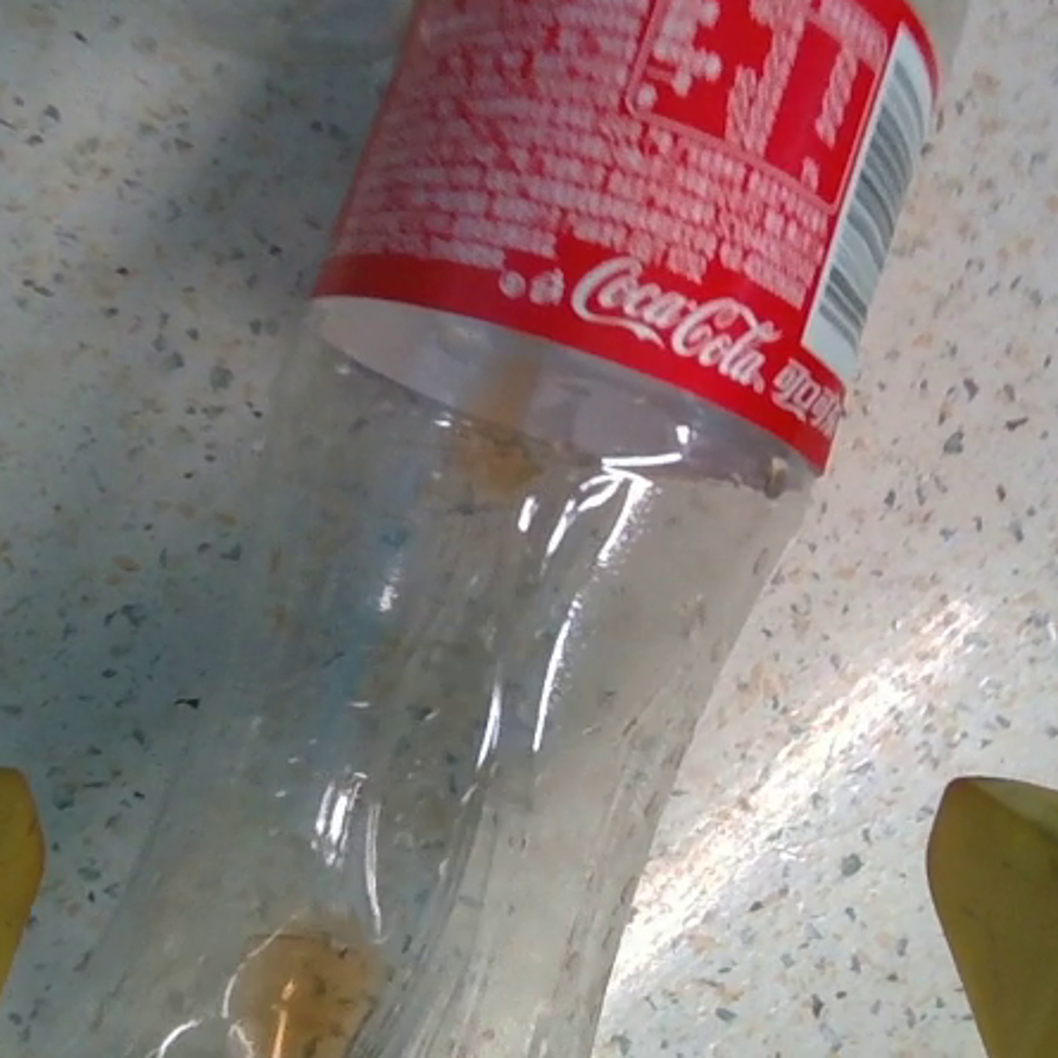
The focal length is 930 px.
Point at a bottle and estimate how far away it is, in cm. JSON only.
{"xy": [559, 393], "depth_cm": 8.4}
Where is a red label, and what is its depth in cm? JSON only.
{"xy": [645, 143], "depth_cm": 8.2}
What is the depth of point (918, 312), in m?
0.15
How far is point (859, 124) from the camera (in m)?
0.09
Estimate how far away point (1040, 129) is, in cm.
15.6
